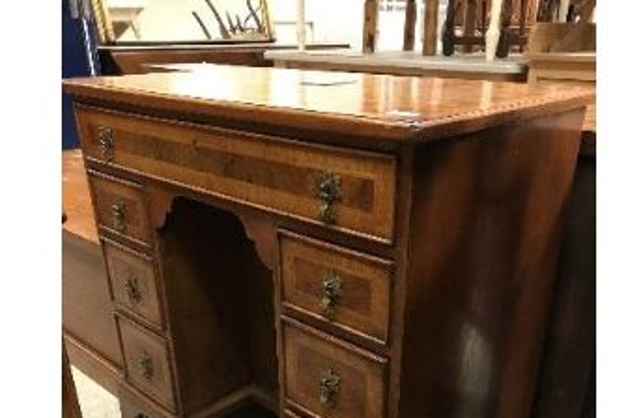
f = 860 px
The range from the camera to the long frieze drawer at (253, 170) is 4.9 feet.
